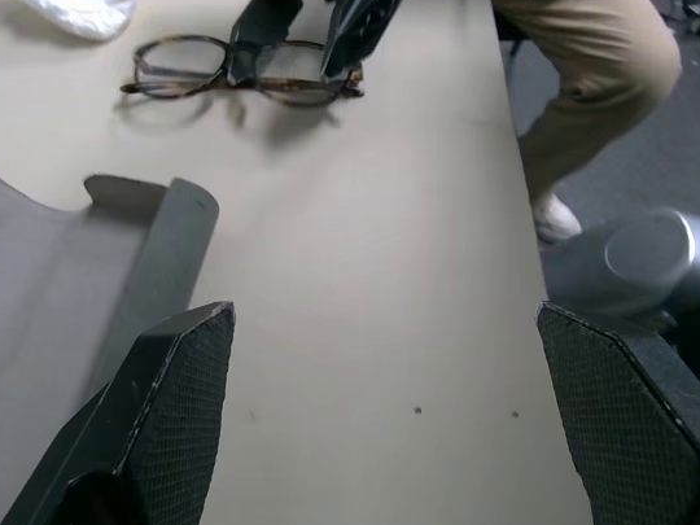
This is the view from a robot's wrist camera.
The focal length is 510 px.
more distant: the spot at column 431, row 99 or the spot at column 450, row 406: the spot at column 431, row 99
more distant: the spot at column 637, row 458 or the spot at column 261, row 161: the spot at column 261, row 161
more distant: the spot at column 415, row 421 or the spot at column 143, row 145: the spot at column 143, row 145
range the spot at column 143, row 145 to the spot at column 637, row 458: 26.2 centimeters
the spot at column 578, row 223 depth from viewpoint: 110.7 centimeters
